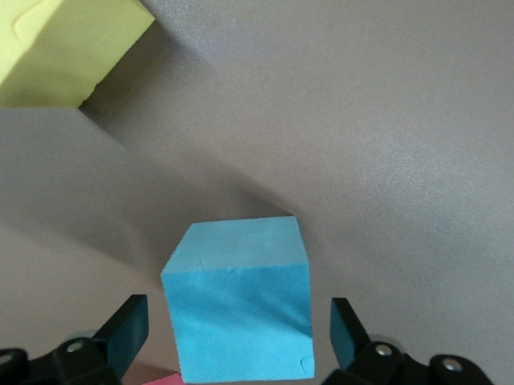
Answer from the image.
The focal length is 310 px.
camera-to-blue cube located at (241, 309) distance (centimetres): 13.1
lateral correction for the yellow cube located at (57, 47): left
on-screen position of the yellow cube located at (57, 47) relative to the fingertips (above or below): above
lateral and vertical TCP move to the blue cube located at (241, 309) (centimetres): right 0.3, up 1.7
